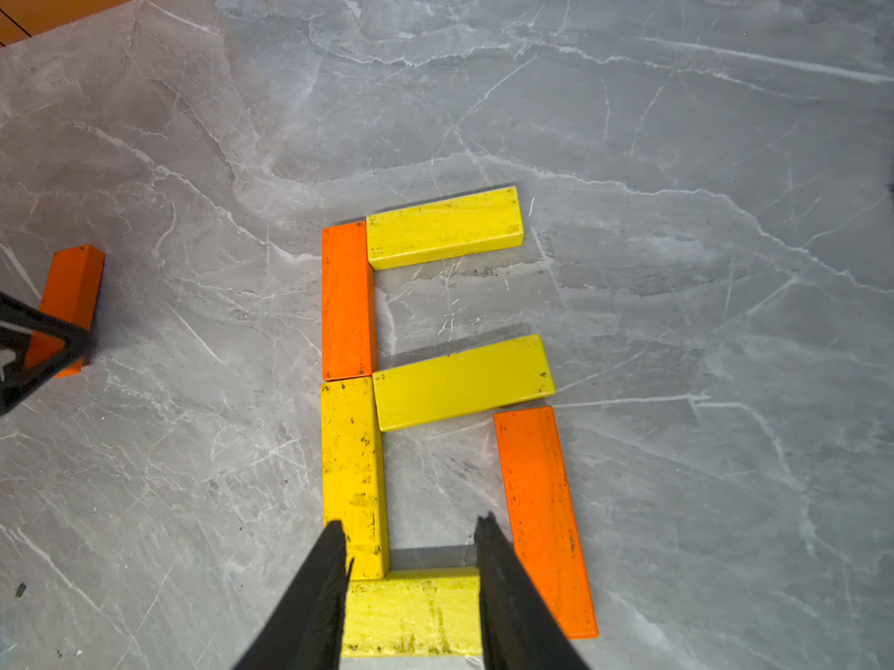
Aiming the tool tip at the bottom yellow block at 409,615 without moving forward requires 0.2 centimeters left and 9.8 centimeters down.
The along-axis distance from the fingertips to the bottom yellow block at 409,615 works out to 3.6 centimeters.
